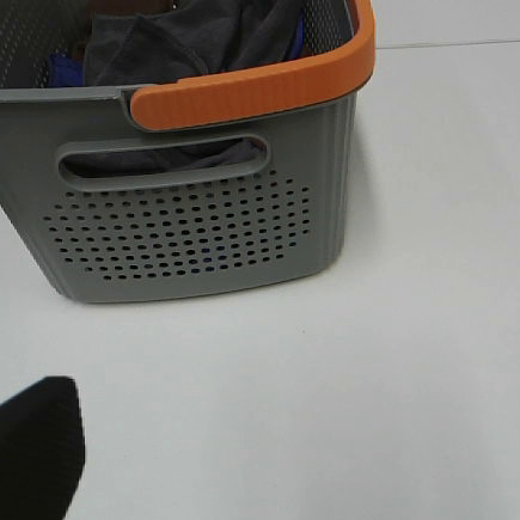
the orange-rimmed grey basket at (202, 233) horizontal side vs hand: Left.
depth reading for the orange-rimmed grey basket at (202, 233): 395 millimeters.
